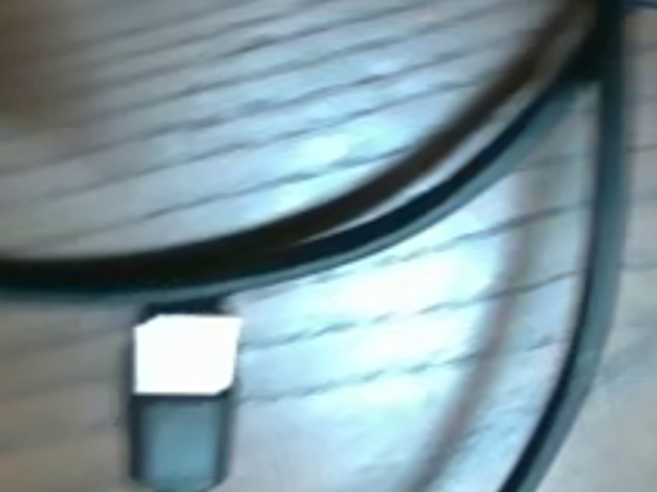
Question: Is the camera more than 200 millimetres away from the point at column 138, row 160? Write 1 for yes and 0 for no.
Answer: 0

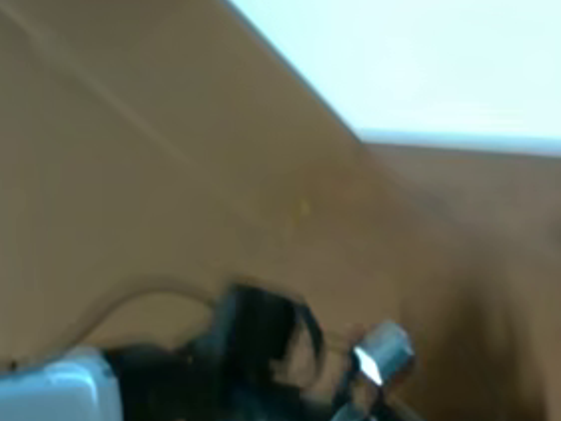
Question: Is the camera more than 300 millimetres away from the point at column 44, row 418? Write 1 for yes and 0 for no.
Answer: 1

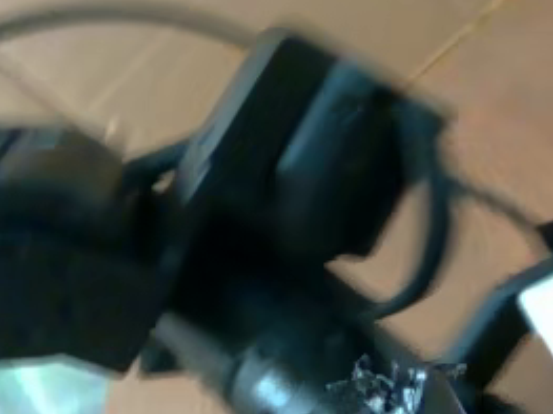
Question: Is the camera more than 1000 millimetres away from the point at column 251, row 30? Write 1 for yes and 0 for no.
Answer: 0

